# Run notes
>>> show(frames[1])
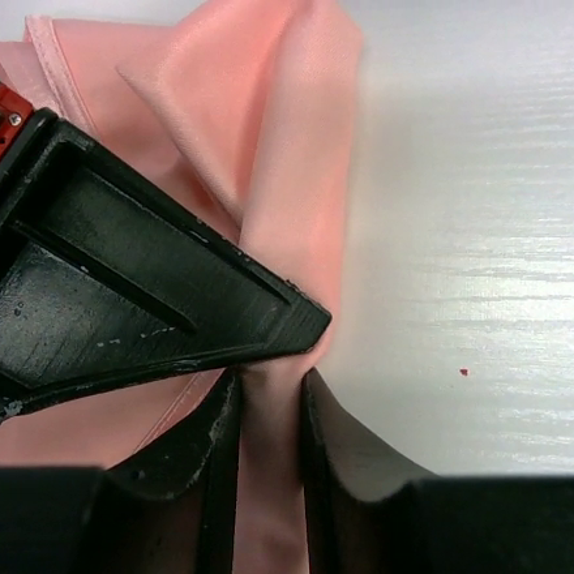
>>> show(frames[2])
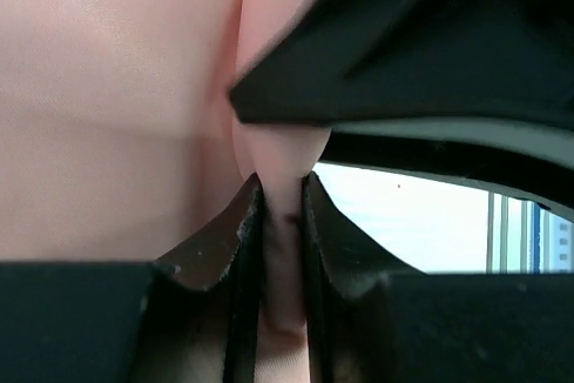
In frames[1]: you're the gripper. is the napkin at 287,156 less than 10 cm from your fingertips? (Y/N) Y
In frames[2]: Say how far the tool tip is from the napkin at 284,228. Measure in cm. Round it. 2 cm
